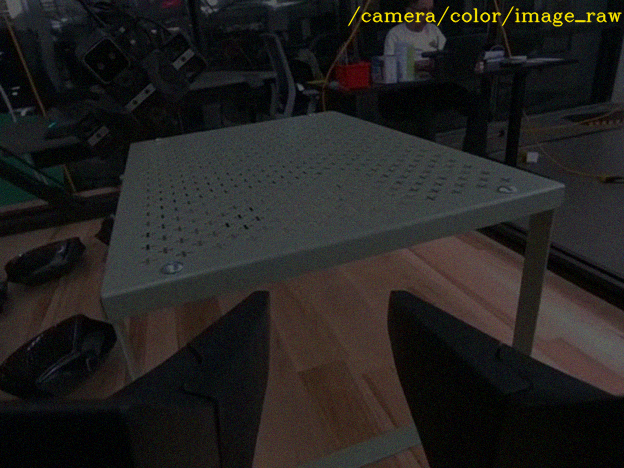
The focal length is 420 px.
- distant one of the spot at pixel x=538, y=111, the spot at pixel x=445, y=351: the spot at pixel x=538, y=111
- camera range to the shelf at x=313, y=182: 0.3 m
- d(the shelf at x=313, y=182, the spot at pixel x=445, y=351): 0.2 m
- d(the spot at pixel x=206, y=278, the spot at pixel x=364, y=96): 2.7 m
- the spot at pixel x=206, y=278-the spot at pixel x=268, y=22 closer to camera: the spot at pixel x=206, y=278
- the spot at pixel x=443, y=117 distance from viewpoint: 3.3 m
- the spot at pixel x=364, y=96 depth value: 2.7 m
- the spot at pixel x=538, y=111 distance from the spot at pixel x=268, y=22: 2.8 m
